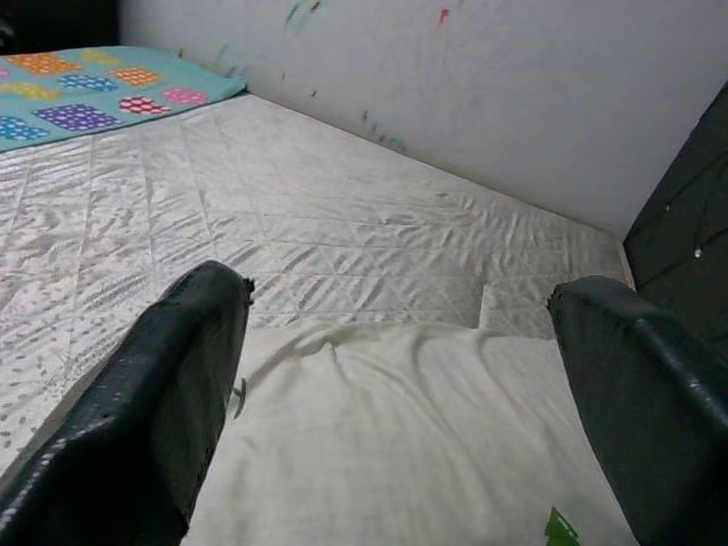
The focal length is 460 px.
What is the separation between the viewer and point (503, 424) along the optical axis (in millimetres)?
392

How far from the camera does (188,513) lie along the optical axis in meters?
0.07

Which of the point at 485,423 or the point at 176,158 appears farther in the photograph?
the point at 176,158

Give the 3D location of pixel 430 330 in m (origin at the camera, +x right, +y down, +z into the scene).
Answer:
(0.070, 0.070, 0.507)

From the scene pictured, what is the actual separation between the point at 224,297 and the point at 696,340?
76 mm

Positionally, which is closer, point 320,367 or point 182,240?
point 320,367

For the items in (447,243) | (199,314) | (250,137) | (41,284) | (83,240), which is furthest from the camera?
(250,137)

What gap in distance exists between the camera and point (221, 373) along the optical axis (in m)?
0.08

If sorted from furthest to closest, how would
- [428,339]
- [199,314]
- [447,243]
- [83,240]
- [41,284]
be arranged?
[447,243], [83,240], [41,284], [428,339], [199,314]

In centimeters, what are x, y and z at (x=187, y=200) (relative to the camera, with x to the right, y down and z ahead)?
(-33.5, -12.2, 87.1)

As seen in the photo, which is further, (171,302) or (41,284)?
(41,284)

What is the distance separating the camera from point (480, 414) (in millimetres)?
396

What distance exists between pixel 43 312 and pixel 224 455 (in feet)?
1.26

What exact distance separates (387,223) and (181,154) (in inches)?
19.03

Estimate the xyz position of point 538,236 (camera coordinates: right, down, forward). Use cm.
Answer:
(42.9, -7.4, 115.4)

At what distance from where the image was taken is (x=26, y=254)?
25.47 inches

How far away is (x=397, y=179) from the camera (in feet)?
4.04

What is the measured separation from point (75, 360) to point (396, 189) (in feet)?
2.71

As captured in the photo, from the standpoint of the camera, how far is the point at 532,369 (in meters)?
0.48

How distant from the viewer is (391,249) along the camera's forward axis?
0.92m

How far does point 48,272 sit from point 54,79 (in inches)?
32.28

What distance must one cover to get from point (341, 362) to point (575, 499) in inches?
8.48

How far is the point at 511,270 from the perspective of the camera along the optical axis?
3.207ft
